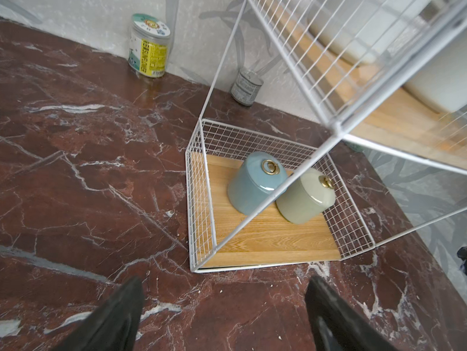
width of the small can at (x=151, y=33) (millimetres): 78
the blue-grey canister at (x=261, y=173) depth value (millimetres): 285
